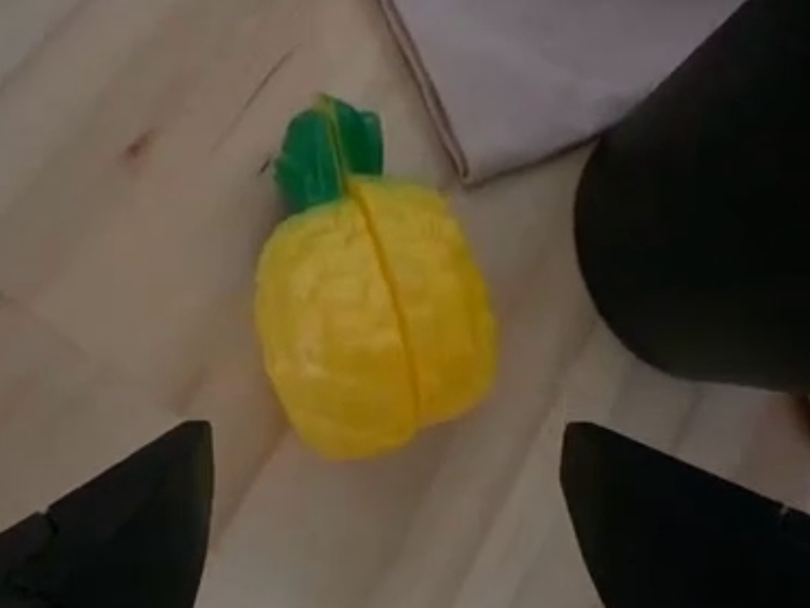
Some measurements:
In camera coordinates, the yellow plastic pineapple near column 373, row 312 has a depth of 5.0 inches.
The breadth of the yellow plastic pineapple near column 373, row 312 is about 1.7 inches.
